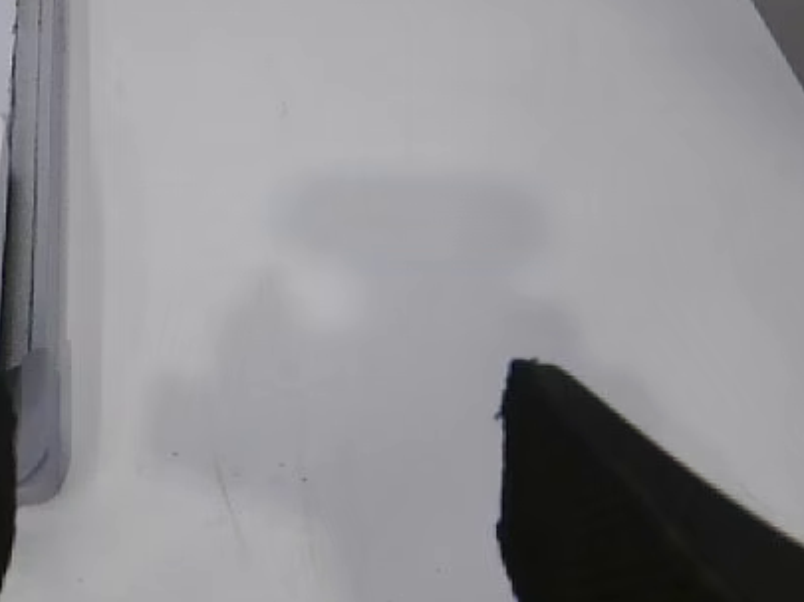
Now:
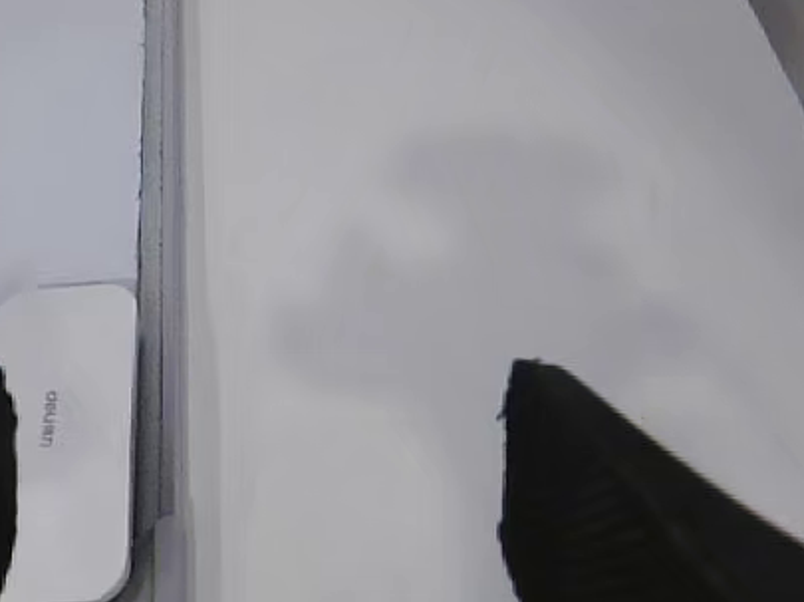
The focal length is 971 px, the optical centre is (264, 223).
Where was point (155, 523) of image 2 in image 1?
[24, 359]
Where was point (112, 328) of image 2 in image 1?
out of view
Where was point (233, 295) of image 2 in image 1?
[120, 132]
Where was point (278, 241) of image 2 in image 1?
[172, 79]
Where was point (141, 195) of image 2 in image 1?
[17, 31]
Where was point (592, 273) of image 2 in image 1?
[513, 108]
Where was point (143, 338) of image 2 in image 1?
[15, 171]
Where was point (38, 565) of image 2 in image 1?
out of view
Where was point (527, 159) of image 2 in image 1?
[443, 0]
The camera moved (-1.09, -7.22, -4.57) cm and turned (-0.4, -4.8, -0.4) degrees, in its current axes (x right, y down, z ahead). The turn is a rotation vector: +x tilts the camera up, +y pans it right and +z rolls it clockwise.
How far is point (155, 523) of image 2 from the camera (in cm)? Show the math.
Same point in image 1: (24, 359)
Lens distortion: small
Without the rotation = (24, 359) rotated by (0.4, 4.8, 0.4) degrees = (108, 348)
Shift in y = 348 - 523 = -175 px
Pixels from centre = 348 - 223 = 125 px
Depth = (focal length * move down - pixels from centre * move ahead) / shift = (971 * (-7.22) - 125 * (-4.57)) / (-175) = (-7010.62 - (-571.25)) / (-175) = -6439.37 / (-175) = 36.8 cm
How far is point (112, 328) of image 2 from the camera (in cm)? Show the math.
Same point in image 1: out of view, so can't triangulate
Depth ~ 39.7 cm
